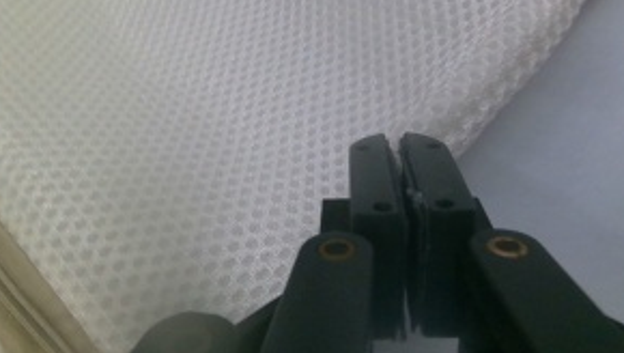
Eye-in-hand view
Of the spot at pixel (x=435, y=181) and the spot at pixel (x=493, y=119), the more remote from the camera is the spot at pixel (x=493, y=119).
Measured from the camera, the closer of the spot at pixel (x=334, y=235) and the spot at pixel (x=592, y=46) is the spot at pixel (x=334, y=235).
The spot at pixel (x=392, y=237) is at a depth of 3 inches.
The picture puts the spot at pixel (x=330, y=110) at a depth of 6 inches.
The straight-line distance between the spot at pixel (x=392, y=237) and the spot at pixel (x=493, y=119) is 3 inches.
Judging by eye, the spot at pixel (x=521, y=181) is 5 inches from the camera.
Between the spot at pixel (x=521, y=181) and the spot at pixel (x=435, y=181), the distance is 2 inches.
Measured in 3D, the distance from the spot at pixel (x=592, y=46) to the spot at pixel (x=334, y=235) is 5 inches.
